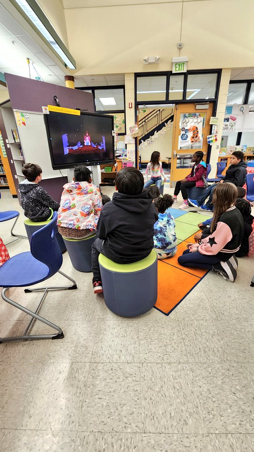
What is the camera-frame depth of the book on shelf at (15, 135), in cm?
464.5
